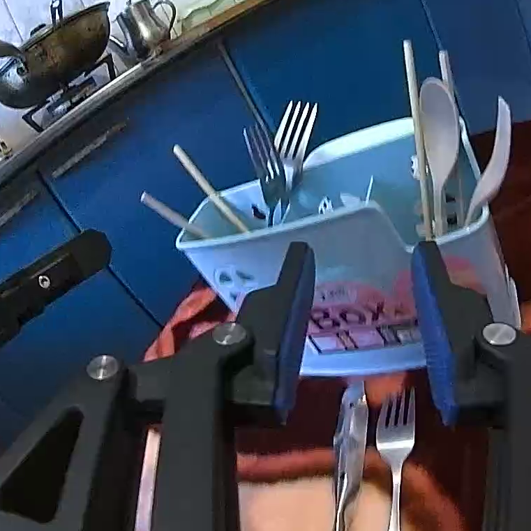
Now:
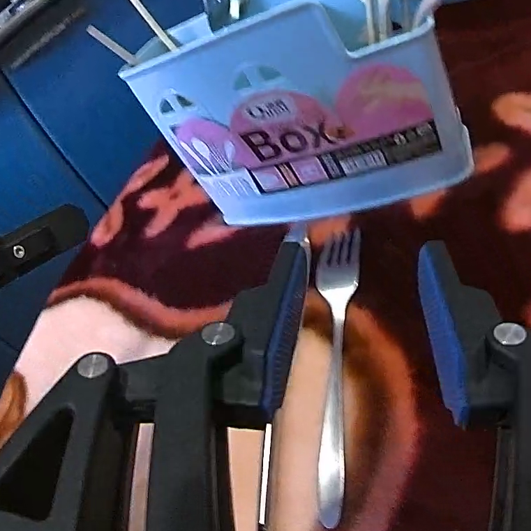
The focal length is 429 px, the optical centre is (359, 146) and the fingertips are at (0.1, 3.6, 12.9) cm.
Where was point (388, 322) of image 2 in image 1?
[441, 478]
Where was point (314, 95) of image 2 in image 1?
[374, 284]
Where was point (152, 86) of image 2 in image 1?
[211, 260]
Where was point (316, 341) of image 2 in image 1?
[376, 493]
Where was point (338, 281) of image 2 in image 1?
[395, 440]
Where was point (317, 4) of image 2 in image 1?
[377, 205]
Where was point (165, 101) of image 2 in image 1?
[223, 273]
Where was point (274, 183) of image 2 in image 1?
[332, 346]
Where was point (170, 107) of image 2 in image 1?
[229, 278]
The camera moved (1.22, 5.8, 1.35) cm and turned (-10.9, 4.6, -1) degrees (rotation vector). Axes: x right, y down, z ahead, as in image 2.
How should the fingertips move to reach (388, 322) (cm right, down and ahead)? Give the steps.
In image 1: (441, 478)
Lens distortion: too large to triangulate
Depth ≈ 19.7 cm
Right of the camera ≈ 1.4 cm
Down from the camera ≈ 8.6 cm
From the fingertips = (right, down, depth) - fingertips = (1.4, 8.6, 19.7) - (0.1, 3.6, 12.9) = (1.3, 5.0, 6.8) cm
Is that point where the fingertips would close? no
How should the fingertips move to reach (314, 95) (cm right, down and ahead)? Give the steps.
In image 1: (374, 284)
Lens distortion: small
With the camera's turn undone = (374, 284) rotated by (10.9, -4.6, 1) degrees = (338, 198)
Parallax in y = 198 - 95 = 103 px
Pixels from centre = 198 - 146 = 52 px
Depth = (focal length · move down - pixels from centre · move ahead) / parallax = (429 · 5.8 - 52 · 1.35) / 103 = (2488.2 - 70.2) / 103 = 2418 / 103 = 23.5 cm
Right of the camera = (x - centre x) · depth / focal length = (314 - 359) · 23.5 / 429 = -2.5 cm
Down from the camera = (y - centre y) · depth / focal length = (95 - 146) · 23.5 / 429 = -2.8 cm
From the fingertips = (right, down, depth) - fingertips = (-2.5, -2.8, 23.5) - (0.1, 3.6, 12.9) = (-2.6, -6.4, 10.6) cm
Is that point where the fingertips would close? no
